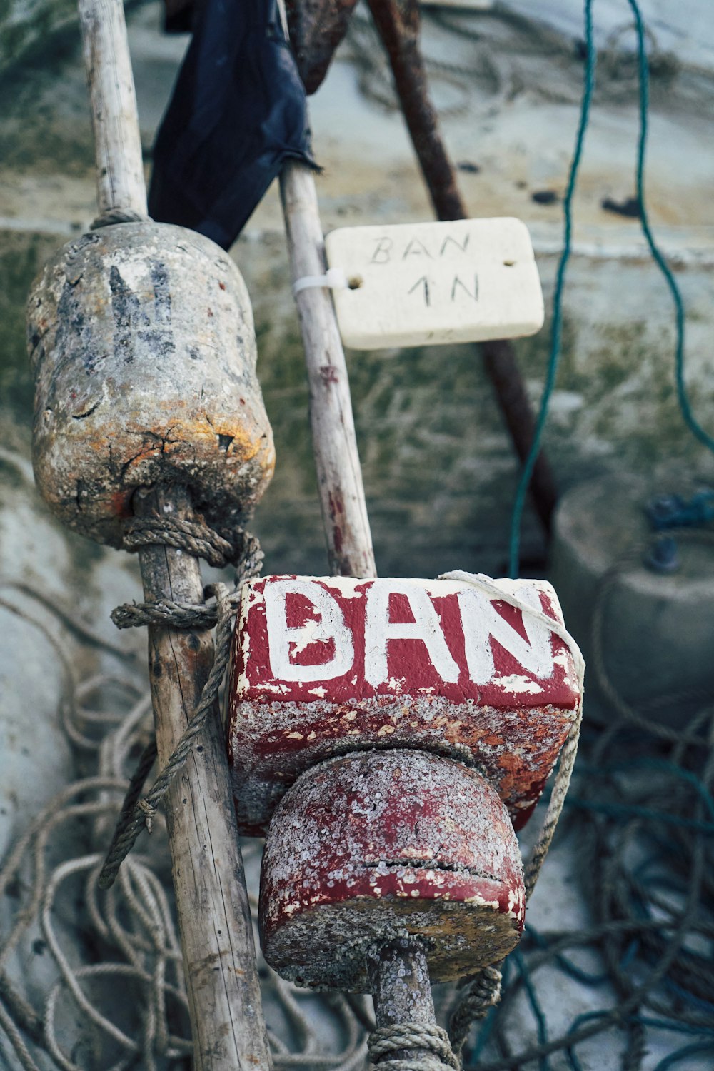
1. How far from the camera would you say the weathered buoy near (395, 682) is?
Around 74.8 centimetres.
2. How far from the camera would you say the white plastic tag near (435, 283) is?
Around 95.7 centimetres.
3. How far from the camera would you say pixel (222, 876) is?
Around 76.8 centimetres.
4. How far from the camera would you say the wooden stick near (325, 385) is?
Around 94.4 centimetres.
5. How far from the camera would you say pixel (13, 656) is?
Around 121.1 centimetres.
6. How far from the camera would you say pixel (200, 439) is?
Around 82.9 centimetres.
